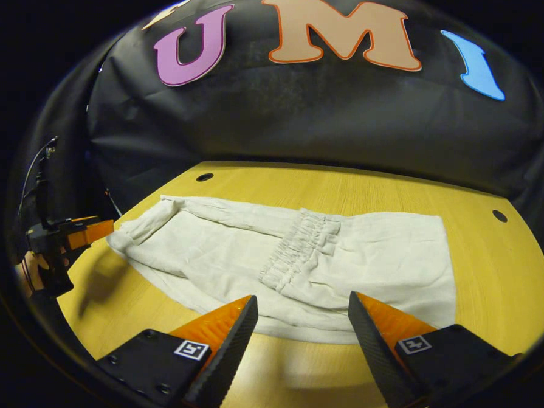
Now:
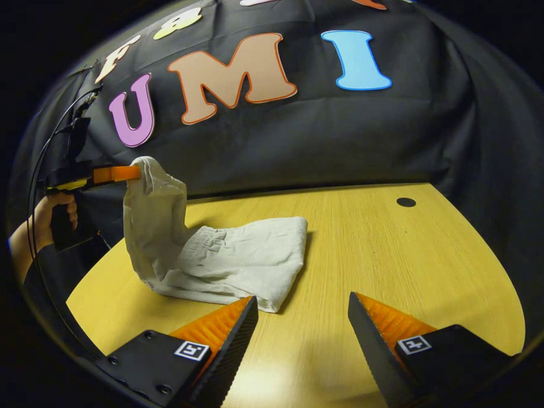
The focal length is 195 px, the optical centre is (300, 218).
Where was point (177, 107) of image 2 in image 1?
[263, 44]
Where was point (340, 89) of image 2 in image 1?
[463, 84]
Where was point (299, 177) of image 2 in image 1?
[403, 161]
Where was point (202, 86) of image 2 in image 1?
[309, 26]
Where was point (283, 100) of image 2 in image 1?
[404, 72]
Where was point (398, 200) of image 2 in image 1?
[494, 213]
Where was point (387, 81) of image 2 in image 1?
[502, 95]
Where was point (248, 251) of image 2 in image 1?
[390, 258]
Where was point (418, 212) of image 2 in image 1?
[510, 230]
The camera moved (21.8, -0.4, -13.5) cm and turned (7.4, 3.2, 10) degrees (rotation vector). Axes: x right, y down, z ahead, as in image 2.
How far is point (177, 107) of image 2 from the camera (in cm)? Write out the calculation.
In image 1: (263, 44)
Lens distortion: too large to triangulate
Depth by eye: about 46.1 cm
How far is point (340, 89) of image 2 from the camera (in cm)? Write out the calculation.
In image 1: (463, 84)
Lens distortion: too large to triangulate
Depth by eye: about 43.4 cm
